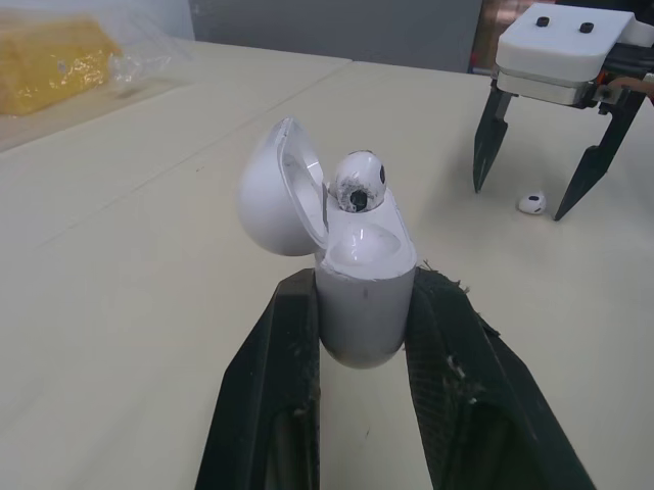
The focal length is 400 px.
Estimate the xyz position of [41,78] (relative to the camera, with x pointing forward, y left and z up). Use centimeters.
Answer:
(44.2, 32.1, 19.0)

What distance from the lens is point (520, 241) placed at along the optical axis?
10.33 inches

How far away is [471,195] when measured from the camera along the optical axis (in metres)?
0.304

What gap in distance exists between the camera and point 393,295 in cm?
7.6

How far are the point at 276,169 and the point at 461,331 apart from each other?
43mm

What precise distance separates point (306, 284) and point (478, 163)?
0.240 m

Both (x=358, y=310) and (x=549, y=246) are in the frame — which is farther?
(x=549, y=246)

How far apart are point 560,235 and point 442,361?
24.9cm

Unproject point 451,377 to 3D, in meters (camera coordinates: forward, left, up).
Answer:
(0.063, -0.020, -0.021)

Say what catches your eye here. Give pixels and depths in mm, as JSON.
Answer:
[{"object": "lid", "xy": [276, 189], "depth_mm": 73}, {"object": "earbud case", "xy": [363, 306], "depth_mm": 76}]

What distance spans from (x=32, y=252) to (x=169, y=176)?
0.116 m

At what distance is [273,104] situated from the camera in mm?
473

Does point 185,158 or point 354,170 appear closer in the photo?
point 354,170

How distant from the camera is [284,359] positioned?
2.53 inches

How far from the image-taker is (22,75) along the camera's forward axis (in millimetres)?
427

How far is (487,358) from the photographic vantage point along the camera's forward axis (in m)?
0.064

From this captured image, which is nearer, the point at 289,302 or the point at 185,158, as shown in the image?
the point at 289,302

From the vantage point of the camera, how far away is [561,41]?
176mm
